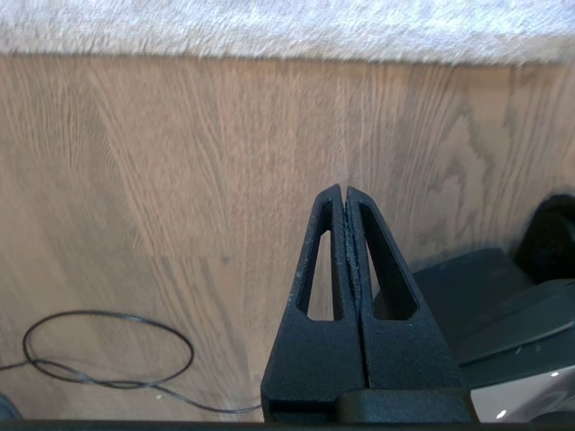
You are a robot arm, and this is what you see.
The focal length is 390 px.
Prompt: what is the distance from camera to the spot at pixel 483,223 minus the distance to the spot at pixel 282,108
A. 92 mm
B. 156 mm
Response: A

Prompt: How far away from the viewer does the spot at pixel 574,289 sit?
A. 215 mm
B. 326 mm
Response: B

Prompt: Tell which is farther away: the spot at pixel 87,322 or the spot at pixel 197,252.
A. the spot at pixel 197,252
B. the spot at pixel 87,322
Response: B

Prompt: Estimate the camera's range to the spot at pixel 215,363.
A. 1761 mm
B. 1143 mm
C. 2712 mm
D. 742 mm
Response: D

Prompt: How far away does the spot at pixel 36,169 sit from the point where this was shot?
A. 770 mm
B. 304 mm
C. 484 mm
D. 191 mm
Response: C

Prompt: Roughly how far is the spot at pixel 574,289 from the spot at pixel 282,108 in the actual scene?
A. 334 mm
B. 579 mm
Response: A

